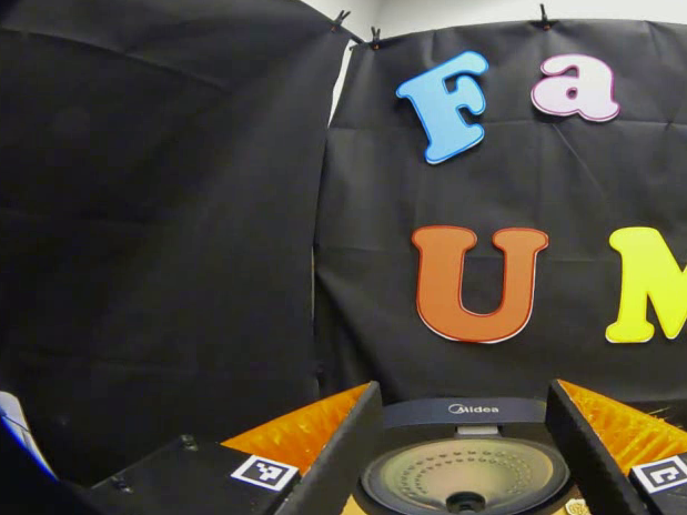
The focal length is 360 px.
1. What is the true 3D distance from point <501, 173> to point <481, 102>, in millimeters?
Roughly 237 mm.
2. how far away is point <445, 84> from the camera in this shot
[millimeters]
Roughly 841 mm.
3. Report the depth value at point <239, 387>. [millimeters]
Roughly 795 mm.
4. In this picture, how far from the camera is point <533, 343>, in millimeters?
Roughly 675 mm.
